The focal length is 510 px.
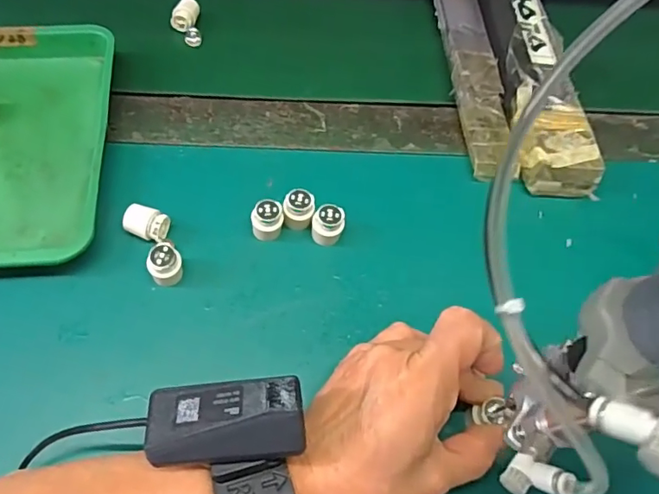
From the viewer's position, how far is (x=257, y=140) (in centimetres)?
39.4

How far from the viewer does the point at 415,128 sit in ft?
1.379

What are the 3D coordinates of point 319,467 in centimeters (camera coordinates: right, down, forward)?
(-0.6, 10.2, 24.5)

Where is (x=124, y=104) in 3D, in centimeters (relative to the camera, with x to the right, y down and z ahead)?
(-16.5, -11.5, 39.1)

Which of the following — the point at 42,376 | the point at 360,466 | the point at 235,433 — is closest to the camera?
the point at 235,433

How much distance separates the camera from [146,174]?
367 millimetres

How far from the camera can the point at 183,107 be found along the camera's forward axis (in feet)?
1.310

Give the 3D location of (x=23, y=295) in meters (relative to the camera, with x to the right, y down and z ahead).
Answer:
(-0.197, 0.032, 0.310)

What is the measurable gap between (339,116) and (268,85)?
0.074 m

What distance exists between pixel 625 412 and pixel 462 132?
30.8 cm

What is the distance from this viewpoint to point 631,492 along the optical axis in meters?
0.295

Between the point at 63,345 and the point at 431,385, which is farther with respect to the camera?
the point at 63,345

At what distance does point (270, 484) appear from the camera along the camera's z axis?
0.235 m

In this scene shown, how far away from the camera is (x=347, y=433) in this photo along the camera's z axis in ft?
0.808

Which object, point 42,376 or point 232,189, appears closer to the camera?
point 42,376

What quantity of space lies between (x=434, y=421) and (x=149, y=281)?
0.636 ft

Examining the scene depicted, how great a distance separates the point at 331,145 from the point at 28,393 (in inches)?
10.58

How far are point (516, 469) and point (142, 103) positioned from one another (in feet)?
1.159

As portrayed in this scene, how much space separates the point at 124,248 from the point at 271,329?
0.113 metres

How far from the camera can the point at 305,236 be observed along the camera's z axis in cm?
36.2

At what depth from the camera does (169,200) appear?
0.357 metres

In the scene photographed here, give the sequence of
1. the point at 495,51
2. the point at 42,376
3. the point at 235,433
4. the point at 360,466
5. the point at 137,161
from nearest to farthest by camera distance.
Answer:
the point at 235,433 → the point at 360,466 → the point at 42,376 → the point at 137,161 → the point at 495,51

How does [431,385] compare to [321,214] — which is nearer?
[431,385]
